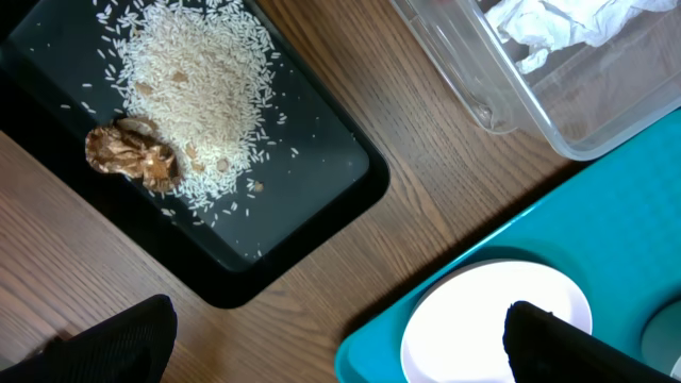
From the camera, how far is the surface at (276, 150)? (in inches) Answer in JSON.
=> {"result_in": 11.2}
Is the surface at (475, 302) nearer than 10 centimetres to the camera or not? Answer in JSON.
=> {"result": false}
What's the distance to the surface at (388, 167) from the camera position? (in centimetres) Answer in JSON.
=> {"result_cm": 29.5}
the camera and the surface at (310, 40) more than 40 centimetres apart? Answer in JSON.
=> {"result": false}
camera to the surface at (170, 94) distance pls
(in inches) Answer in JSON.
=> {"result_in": 10.3}
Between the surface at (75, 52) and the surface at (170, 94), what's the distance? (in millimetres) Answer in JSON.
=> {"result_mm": 72}
